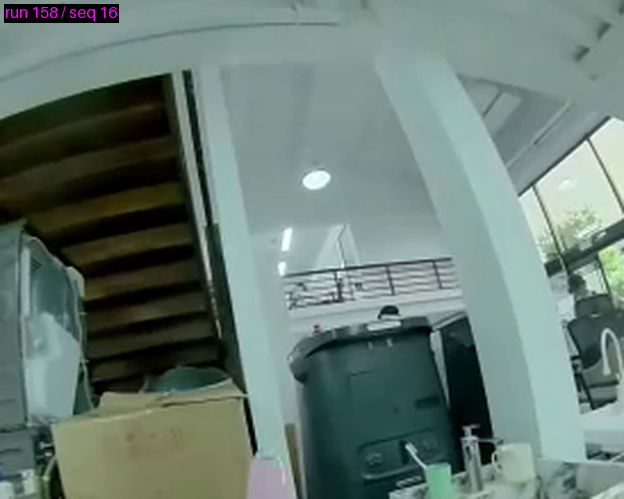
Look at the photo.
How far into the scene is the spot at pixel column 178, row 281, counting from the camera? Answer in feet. roughly 7.4 ft
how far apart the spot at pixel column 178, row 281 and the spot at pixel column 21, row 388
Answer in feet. roughly 4.6 ft
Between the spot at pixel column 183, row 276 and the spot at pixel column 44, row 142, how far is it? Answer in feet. roughly 3.9 ft
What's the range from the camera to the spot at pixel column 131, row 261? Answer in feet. roughly 7.1 ft
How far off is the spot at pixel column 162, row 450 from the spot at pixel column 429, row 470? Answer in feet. roughly 2.2 ft
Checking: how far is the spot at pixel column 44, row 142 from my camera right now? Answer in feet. roughly 5.4 ft
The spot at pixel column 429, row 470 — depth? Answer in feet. roughly 2.3 ft
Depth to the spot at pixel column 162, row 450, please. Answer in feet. roughly 2.2 ft
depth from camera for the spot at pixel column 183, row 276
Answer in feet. roughly 7.5 ft
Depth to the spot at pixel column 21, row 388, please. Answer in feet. roughly 2.9 ft
